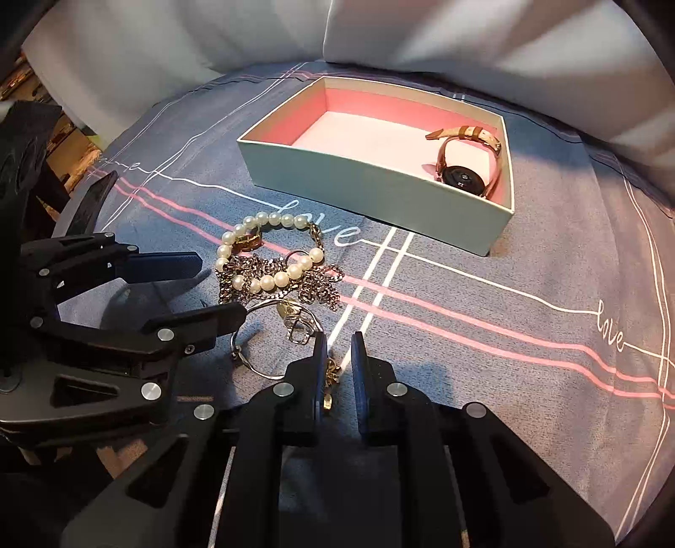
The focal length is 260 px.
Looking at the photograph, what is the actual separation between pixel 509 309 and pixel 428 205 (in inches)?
3.35

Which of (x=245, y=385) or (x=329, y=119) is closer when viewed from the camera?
(x=245, y=385)

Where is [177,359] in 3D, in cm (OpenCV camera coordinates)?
(-6.2, 3.4, 8.2)

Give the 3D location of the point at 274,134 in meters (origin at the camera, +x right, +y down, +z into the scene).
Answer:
(-0.057, -0.125, 0.206)

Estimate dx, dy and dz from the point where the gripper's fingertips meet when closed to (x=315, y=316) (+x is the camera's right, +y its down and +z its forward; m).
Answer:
(-0.014, -0.010, 0.025)

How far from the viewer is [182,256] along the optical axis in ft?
0.471

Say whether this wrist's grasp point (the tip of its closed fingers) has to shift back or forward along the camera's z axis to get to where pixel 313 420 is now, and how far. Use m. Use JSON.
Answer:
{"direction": "back", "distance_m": 0.061}

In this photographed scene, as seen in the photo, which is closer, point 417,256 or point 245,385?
point 245,385

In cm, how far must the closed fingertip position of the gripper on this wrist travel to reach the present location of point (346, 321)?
2.4

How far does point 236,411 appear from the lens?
70 millimetres

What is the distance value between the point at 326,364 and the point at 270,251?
0.331ft

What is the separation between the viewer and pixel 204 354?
0.137m

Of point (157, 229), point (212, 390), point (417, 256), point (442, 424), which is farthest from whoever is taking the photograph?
point (157, 229)

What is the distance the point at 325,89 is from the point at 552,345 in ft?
1.060

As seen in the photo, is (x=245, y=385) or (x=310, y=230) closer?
(x=245, y=385)

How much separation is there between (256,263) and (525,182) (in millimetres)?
254

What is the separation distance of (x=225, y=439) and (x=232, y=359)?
8.0 cm

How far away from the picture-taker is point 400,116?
0.241 metres

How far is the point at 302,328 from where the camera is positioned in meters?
0.150

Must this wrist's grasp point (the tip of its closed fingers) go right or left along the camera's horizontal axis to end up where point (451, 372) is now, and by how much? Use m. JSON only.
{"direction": "right", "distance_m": 0.062}

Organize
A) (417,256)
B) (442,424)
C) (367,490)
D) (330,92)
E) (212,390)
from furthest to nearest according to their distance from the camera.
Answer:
(330,92), (417,256), (212,390), (367,490), (442,424)

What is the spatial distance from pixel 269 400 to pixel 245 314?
0.202 feet

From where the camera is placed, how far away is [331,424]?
117 millimetres

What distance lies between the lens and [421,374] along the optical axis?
5.02 inches

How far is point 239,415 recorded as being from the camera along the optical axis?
0.069 metres

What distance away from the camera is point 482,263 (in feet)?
0.525

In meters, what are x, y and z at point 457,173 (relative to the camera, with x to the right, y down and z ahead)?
(0.104, -0.086, 0.195)
